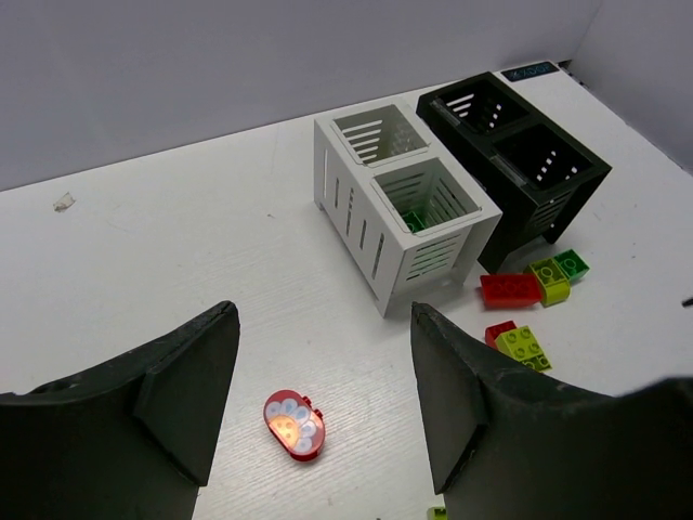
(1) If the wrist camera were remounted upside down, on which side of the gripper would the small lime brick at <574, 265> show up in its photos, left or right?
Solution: left
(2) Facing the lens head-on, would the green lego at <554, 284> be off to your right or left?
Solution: left
